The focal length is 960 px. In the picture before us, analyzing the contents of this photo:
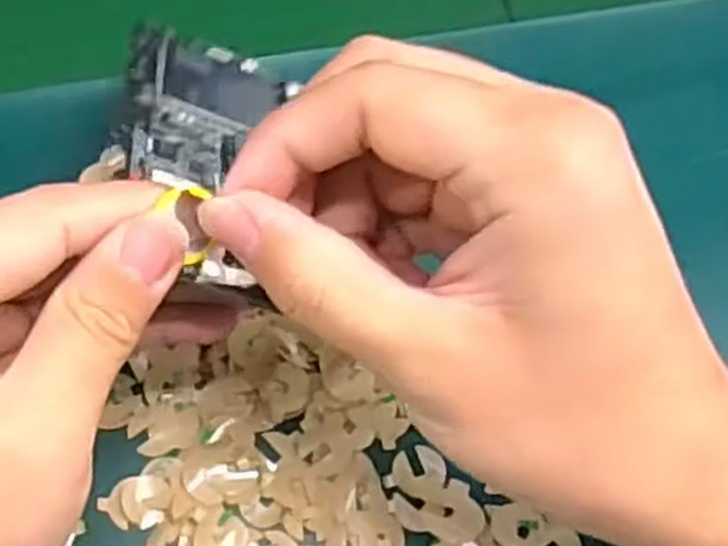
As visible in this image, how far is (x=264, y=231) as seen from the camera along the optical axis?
0.735 feet

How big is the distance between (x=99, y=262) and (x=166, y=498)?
0.354 ft

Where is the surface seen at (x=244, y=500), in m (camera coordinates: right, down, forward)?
(-0.039, 0.074, 0.306)

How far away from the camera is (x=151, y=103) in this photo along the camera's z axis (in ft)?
0.966

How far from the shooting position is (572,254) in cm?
20.7

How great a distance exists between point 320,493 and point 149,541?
0.058m

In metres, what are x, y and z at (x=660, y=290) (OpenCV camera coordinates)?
(0.063, 0.004, 0.217)

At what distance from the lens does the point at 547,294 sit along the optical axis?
20.9 centimetres

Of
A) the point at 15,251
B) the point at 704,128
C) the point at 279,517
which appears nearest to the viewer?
the point at 15,251

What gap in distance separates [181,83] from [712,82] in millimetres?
215

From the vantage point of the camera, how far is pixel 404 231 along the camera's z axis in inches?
10.70

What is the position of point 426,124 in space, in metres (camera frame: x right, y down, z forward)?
(0.012, -0.031, 0.212)

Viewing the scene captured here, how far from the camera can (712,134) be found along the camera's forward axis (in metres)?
0.399

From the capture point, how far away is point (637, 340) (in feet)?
0.703

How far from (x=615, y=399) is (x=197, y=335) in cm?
12.0

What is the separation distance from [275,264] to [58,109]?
0.176m

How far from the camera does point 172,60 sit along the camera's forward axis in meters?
0.317

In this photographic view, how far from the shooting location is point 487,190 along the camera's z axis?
0.208 m

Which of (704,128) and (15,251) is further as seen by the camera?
(704,128)

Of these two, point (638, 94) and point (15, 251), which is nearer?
point (15, 251)

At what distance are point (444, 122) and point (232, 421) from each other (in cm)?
14.5

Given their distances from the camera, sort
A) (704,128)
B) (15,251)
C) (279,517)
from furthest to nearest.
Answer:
(704,128) → (279,517) → (15,251)

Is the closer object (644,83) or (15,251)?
(15,251)
